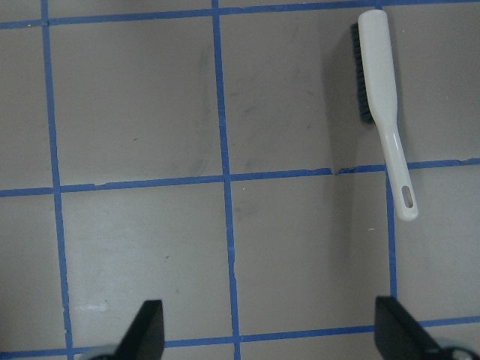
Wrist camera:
hand-cam up/down offset from the tool axis to the brush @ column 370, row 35: 0.219 m up
the brush horizontal offset from tool tip: 0.156 m to the right
camera range to the brush: 0.452 m
